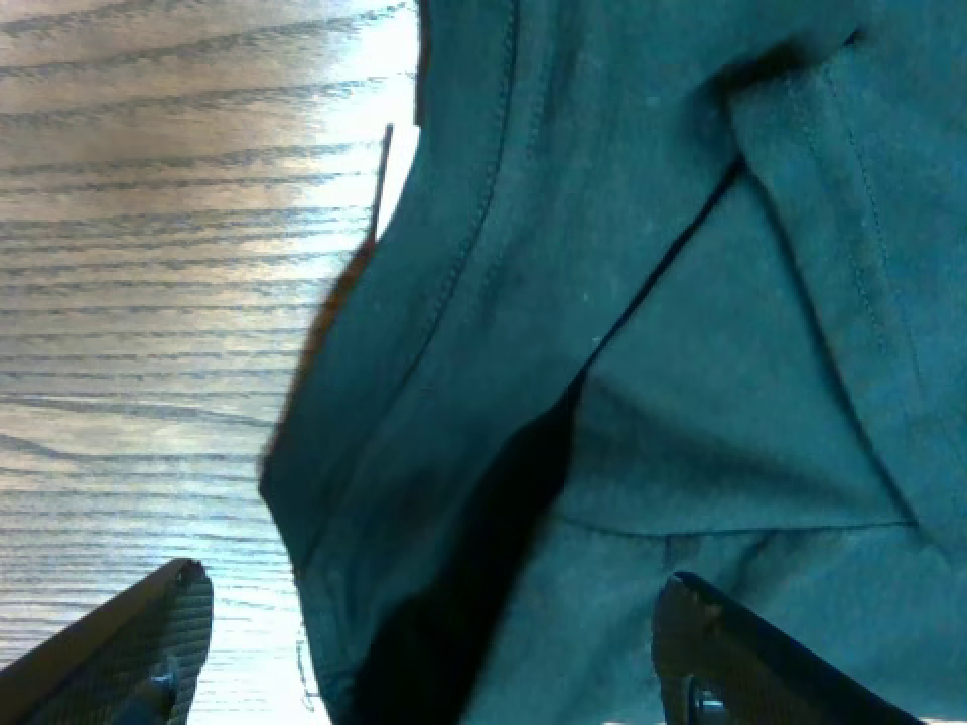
<question>how far in front of the tool tip is the cloth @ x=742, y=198, along the approach
Use mm. Reply in plain English.</question>
<answer>86 millimetres or so.</answer>
<question>What planar nudge makes the fingers point straight at the cloth in mm? Reply in plain English.</question>
<answer>Shift it 73 millimetres to the right and 39 millimetres up.</answer>
